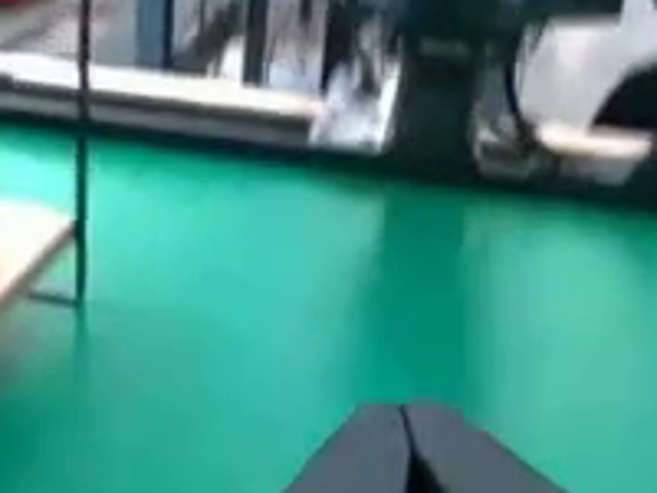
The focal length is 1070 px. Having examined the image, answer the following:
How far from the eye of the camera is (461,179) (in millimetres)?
712

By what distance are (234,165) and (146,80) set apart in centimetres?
16.0

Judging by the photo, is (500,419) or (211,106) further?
(211,106)

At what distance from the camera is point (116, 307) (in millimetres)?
516

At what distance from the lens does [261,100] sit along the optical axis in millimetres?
801

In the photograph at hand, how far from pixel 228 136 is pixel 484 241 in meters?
0.20

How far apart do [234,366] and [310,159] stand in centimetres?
27.7

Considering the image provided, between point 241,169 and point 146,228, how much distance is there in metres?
0.12

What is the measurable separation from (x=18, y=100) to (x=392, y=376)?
1.365ft

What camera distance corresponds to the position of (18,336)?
1.576 feet

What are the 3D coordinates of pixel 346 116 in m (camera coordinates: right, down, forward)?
(0.012, -0.091, 0.755)

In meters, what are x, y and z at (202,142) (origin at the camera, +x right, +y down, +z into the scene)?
(-0.088, -0.071, 0.735)

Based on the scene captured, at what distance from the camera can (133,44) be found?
6.078 ft

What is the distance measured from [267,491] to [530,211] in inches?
13.45

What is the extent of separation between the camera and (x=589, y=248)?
2.072 feet

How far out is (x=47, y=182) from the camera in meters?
0.65

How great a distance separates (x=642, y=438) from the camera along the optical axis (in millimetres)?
448

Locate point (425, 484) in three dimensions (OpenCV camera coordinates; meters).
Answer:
(0.008, 0.019, 0.085)

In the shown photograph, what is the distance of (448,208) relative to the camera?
0.67 m
